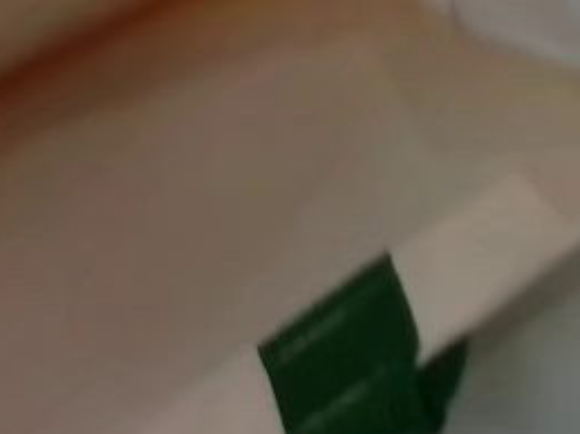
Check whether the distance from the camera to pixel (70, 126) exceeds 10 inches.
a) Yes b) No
a)

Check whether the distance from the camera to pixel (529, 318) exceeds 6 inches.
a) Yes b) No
a)

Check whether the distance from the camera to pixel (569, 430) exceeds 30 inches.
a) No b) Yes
a)

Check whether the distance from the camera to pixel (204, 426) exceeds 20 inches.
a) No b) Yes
a)

